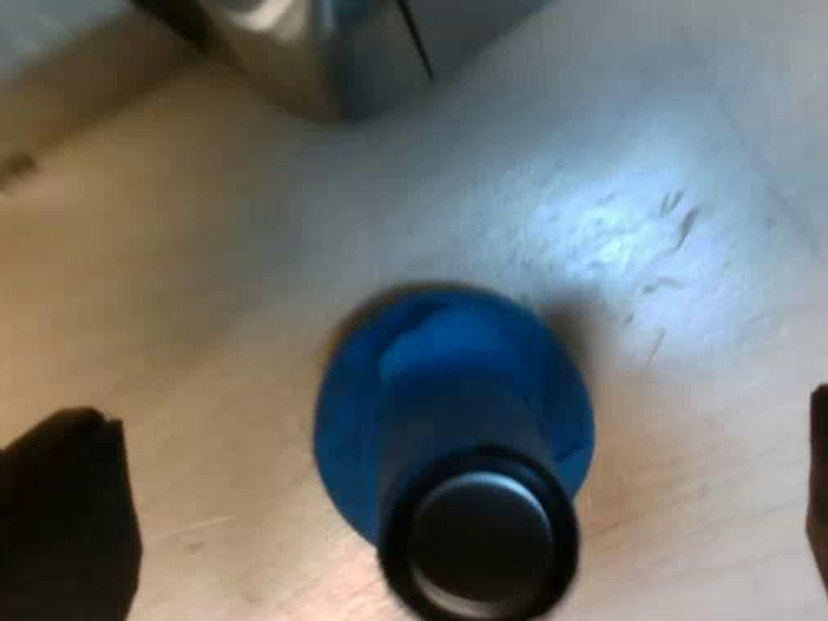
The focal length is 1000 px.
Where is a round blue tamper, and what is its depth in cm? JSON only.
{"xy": [454, 446], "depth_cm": 12.7}
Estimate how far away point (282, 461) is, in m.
0.190
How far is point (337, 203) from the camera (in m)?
0.186
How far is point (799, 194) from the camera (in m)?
0.191
